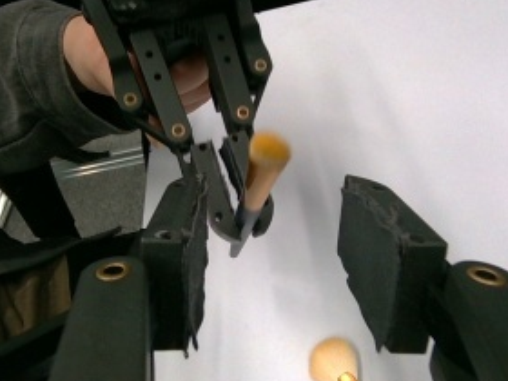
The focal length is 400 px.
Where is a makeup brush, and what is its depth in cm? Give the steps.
Pixel: (332, 367)
Edge pixels: (311, 365), (356, 365)
Apparent size = 356 - 311 = 45 px
Physical size ≈ 2.4 cm
Distance from the camera = focal length · physical size / apparent size = 400 · 2.4 / 45 = 21.3 cm
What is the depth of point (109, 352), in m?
0.052
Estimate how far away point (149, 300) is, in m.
0.064
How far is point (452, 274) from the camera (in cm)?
6.7
